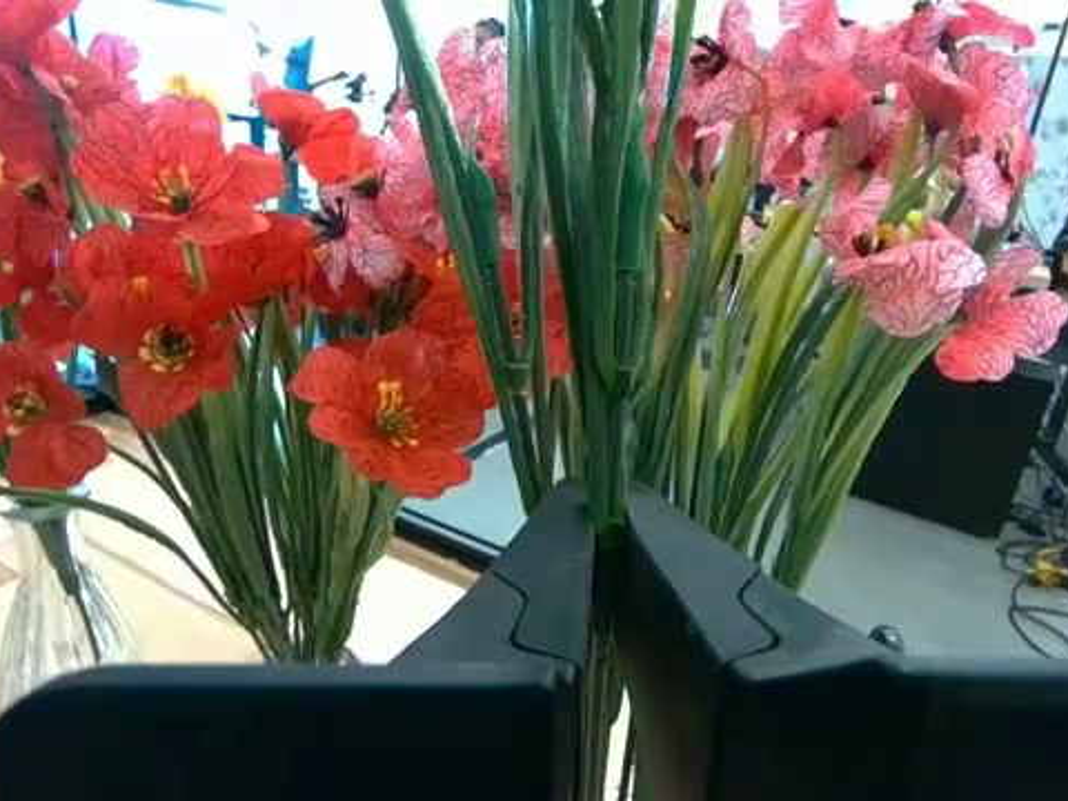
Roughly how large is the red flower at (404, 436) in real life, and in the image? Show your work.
Actual size ~ 3.1 cm
Endpoints: (361, 355), (436, 494)
Size in pixels = sqrt((436 - 361)**2 + (494 - 355)**2) = 158 px
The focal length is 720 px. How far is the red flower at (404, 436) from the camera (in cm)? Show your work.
Distance from the camera = focal length * actual size / size in pixels = 720 * 3.1 / 158 = 14.1 cm
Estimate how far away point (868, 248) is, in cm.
13.2
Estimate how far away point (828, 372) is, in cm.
14.6
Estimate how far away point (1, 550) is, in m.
0.486
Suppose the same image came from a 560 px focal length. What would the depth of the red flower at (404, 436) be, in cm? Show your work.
Distance from the camera = focal length * actual size / size in pixels = 560 * 3.1 / 158 = 11.0 cm
